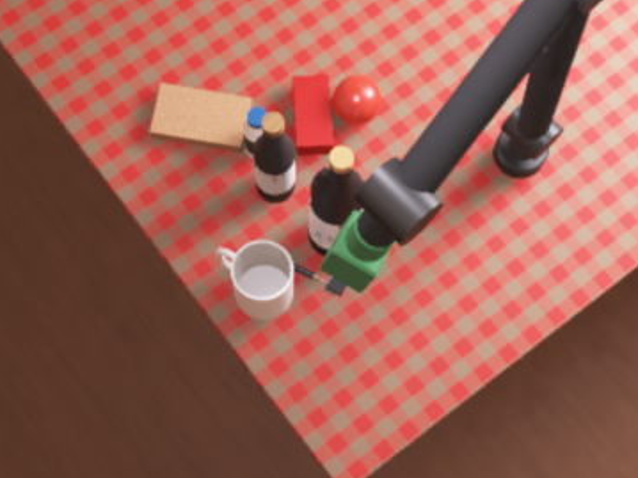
From the viewpoint of this photo, the block seen at (311, 114) is 1.65 m away.
The actual distance between the box seen at (199, 118) and the bottle seen at (333, 199) is close to 0.34 m.
The distance between the lens and the box seen at (199, 118) is 1.65 m.
Measured from the camera, the bottle seen at (333, 199) is 1.41 m away.
